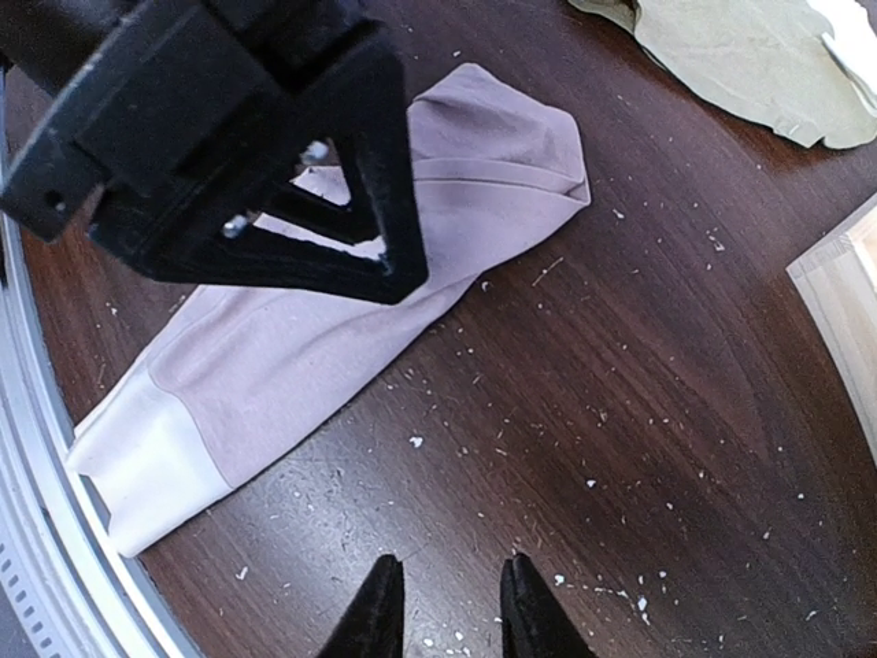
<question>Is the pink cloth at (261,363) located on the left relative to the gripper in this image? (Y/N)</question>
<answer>Y</answer>
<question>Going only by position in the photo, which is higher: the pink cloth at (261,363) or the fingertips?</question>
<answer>the pink cloth at (261,363)</answer>
